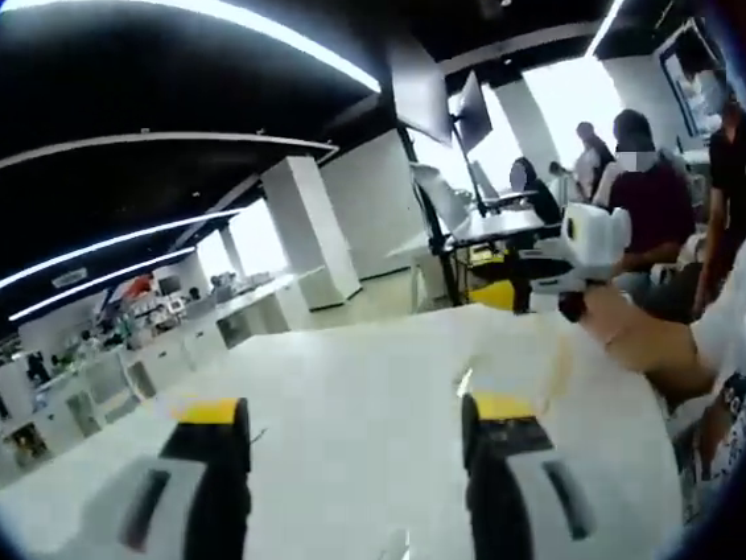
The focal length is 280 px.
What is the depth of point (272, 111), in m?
3.02
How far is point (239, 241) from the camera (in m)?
5.57
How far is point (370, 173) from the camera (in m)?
4.89
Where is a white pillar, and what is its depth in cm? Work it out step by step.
Pixel: (314, 245)
Edge pixels: (282, 243), (337, 222)
Apparent span = √((337 − 282)² + (243 − 222)²) = 59 px
True span ≈ 105.0 cm
Distance = focal length × true span / apparent span = 280 × 105.0 / 59 = 498.3 cm
